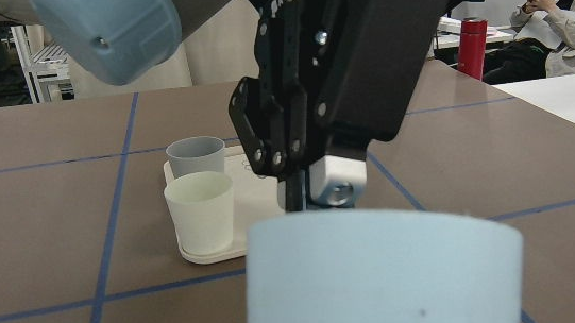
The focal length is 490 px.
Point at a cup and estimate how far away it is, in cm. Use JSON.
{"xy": [385, 312], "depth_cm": 11.5}
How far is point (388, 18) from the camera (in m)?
0.15
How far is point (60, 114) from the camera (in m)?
1.10
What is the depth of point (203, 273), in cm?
54.9
